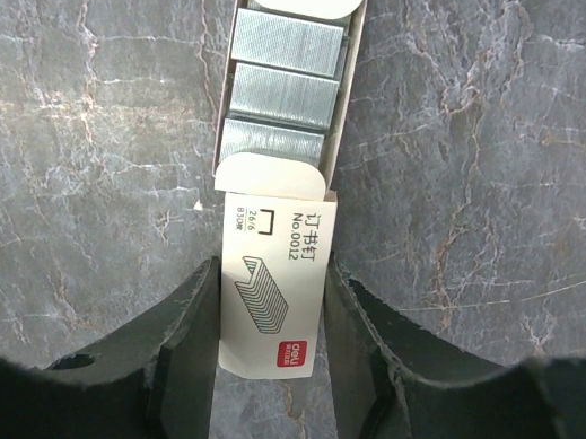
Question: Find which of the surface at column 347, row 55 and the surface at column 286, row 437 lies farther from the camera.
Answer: Out of the surface at column 347, row 55 and the surface at column 286, row 437, the one further from the camera is the surface at column 286, row 437.

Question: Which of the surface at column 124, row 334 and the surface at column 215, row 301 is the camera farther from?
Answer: Given the surface at column 124, row 334 and the surface at column 215, row 301, the farther one from the lens is the surface at column 215, row 301.

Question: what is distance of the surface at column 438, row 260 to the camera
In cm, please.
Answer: The z-distance from the camera to the surface at column 438, row 260 is 15.4 cm.

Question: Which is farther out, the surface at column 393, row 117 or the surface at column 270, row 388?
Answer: For the surface at column 393, row 117 versus the surface at column 270, row 388, the deeper object is the surface at column 270, row 388.

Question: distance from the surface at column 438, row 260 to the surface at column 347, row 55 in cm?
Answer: Between the surface at column 438, row 260 and the surface at column 347, row 55, the distance is 6.9 cm.

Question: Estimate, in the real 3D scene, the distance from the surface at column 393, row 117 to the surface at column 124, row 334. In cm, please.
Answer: The vector from the surface at column 393, row 117 to the surface at column 124, row 334 has a length of 9.3 cm.

